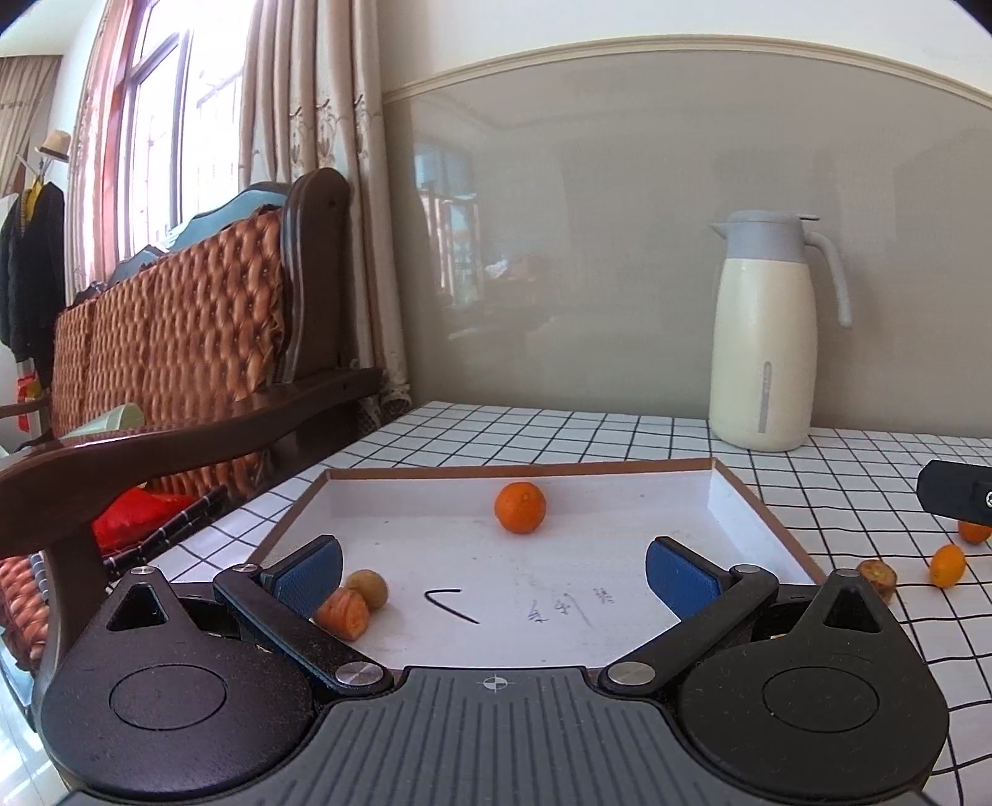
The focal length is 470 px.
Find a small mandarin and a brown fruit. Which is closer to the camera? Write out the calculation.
Small mandarin: pixel (521, 504), depth ≈ 33.8 cm
Brown fruit: pixel (366, 583), depth ≈ 26.3 cm
Depths: 26.3 < 33.8
Closer to the camera: brown fruit
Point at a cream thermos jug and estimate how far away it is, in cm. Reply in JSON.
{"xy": [762, 379], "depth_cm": 44.0}
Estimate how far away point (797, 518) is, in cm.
33.1
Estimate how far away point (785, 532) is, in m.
0.247
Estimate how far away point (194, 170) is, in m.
1.064
